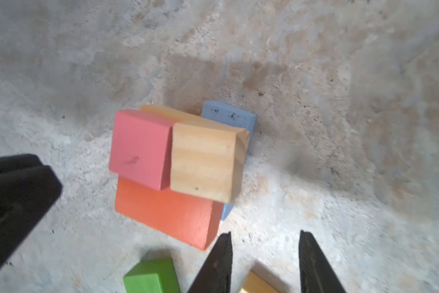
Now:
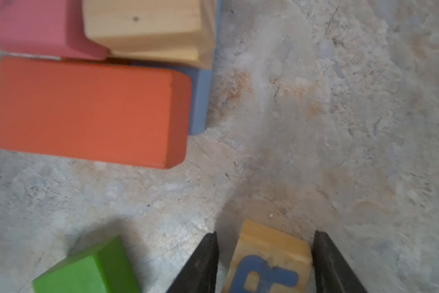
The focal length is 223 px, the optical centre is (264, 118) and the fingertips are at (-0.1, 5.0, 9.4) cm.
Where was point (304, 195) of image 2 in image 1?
[294, 269]
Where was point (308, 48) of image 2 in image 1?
[312, 170]
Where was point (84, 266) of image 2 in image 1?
[152, 278]
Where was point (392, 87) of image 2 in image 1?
[371, 213]
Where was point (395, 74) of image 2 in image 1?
[375, 204]
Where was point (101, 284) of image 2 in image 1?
[160, 291]
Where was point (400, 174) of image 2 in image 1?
[366, 276]
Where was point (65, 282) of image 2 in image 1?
[140, 284]
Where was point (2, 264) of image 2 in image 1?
[104, 254]
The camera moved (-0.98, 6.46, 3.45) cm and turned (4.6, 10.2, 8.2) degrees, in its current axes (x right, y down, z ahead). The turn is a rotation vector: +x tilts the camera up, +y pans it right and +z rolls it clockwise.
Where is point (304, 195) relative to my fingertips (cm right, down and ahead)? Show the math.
Match in image 1: (294, 269)
Lens distortion: small, but non-square pixels can throw off triangulation
Depth ≈ 9.8 cm
Right of the camera ≈ 1.8 cm
Down from the camera ≈ 3.1 cm
From the fingertips = (right, down, depth) - fingertips = (1.8, 3.1, 9.8) - (-0.1, 5.0, 9.4) = (1.9, -1.9, 0.4) cm
Between the fingers? maybe
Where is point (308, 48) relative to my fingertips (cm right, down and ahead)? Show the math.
Match in image 1: (312, 170)
Lens distortion: small
Without the rotation = (312, 170) rotated by (-4.6, -10.2, -8.2) degrees = (280, 183)
Disparity in y = 183 - 48 = 135 px
Pixels from centre = 183 - 118 = 65 px
Depth = (focal length * move down - pixels from centre * move ahead) / disparity = (223 * 6.46 - 65 * 3.45) / 135 = (1440.58 - 224.25) / 135 = 1216.33 / 135 = 9.0 cm
Right of the camera = (x - centre x) * depth / focal length = (308 - 264) * 9.0 / 223 = 1.8 cm
Down from the camera = (y - centre y) * depth / focal length = (48 - 118) * 9.0 / 223 = -2.8 cm
From the fingertips = (right, down, depth) - fingertips = (1.8, -2.8, 9.0) - (-0.1, 5.0, 9.4) = (1.9, -7.8, -0.4) cm
Between the fingers? no
